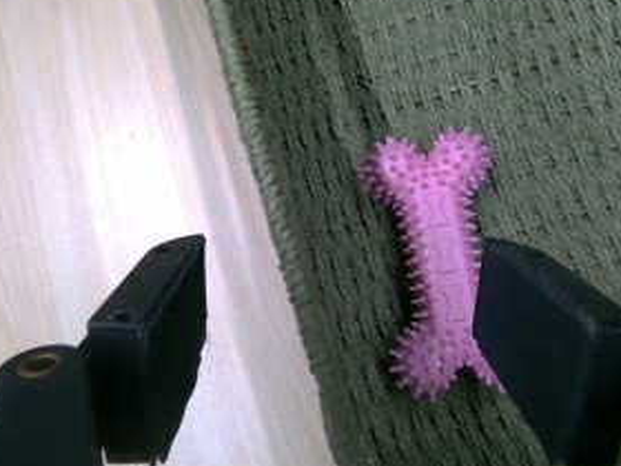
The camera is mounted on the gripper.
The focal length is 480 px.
Question: Less than 4 cm from the camera: is that where pixel 540,320 is?
Answer: no

Question: Can you tell how far pixel 586,274 is from the camera? Report lengths in cm.
Answer: about 23.1 cm

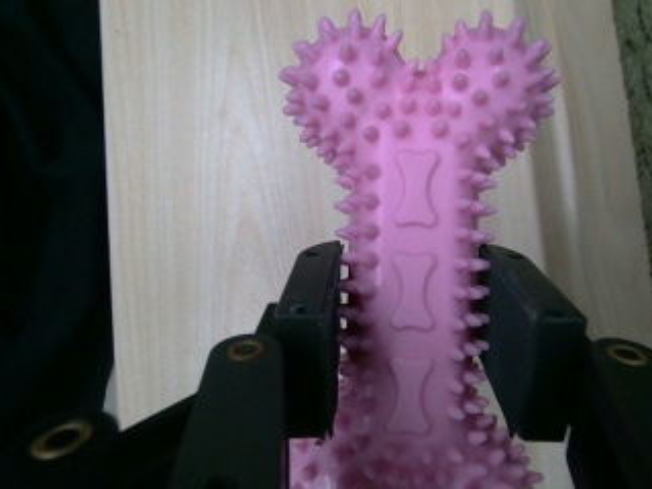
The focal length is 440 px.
Question: Less than 10 cm from the camera: is that where pixel 514,80 is?
Answer: yes

Question: Can you tell how far pixel 471,62 is from the camera? Report lengths in cm.
Answer: about 7.4 cm

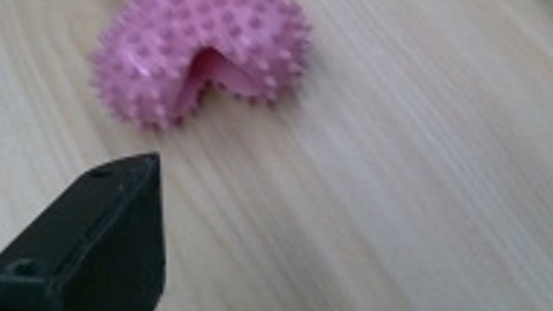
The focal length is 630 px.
Question: Less than 30 cm from the camera: is that where pixel 467,108 is?
Answer: yes

Question: Can you tell how far pixel 254,228 is from the camera? Report lengths in cm.
Answer: about 17.0 cm

